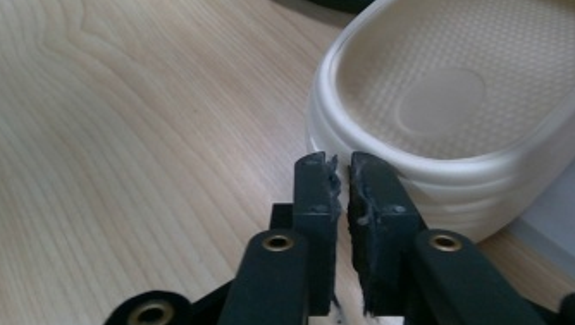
The cream foam clog at x=462, y=88 lies at roughly 11.9 centimeters from the camera.
The 3D distance between the cream foam clog at x=462, y=88 and the spot at pixel x=314, y=248 comes to 7.9 centimeters.
The depth of the spot at pixel x=544, y=86 is 10.7 centimeters.
